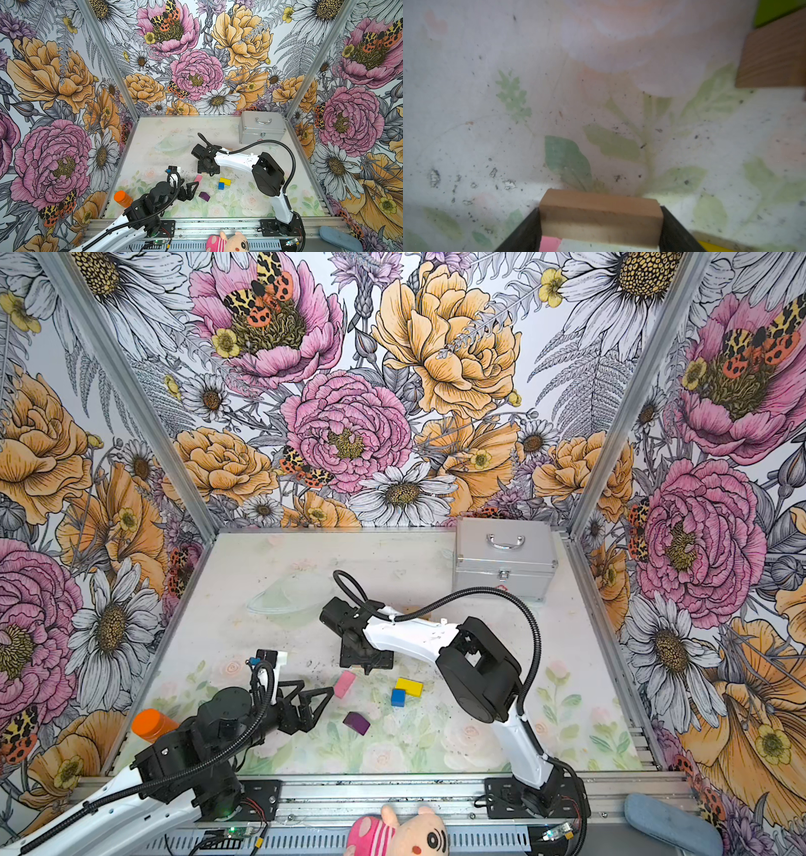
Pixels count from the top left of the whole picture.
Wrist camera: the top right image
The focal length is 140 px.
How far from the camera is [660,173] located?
0.110 metres

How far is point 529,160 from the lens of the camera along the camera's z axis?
112 mm

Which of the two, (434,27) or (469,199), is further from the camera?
(469,199)

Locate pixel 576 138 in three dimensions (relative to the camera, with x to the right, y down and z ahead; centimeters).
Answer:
(-2.1, 0.9, 10.7)

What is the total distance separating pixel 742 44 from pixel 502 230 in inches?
9.04

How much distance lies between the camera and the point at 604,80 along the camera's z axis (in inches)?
3.87

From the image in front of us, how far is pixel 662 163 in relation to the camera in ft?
0.355

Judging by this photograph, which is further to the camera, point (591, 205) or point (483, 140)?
point (483, 140)

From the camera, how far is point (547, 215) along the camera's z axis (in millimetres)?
86

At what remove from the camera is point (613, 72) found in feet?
0.319

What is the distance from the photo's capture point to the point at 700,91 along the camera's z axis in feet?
0.319

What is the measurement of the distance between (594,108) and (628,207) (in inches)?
2.54

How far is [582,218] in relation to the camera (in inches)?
3.39

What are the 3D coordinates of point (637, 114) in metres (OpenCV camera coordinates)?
(0.023, -0.007, 0.102)

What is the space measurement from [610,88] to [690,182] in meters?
0.089

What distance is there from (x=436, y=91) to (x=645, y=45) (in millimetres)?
154

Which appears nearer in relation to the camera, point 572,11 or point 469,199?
point 572,11

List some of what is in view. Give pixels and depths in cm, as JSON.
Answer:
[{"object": "plain tan wood block", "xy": [600, 216], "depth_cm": 8.5}]
